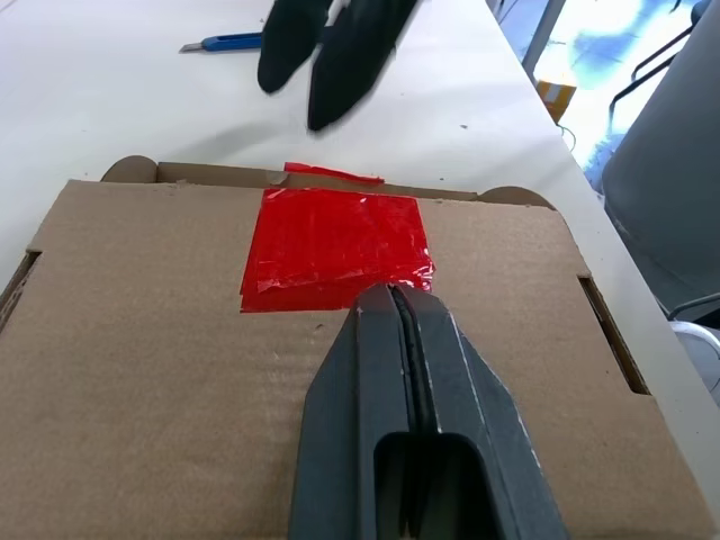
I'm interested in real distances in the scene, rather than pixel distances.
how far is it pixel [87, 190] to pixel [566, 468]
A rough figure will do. That's roughly 5 in.
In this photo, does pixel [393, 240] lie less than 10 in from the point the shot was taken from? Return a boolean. true
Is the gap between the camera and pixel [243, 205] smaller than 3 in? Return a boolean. false
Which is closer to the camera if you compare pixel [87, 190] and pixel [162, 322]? Pixel [162, 322] is closer to the camera.
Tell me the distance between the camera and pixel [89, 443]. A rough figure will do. Looks like 3 in.
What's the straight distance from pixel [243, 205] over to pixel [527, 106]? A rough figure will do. Approximately 12 in.
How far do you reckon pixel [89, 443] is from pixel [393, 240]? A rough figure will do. approx 3 in
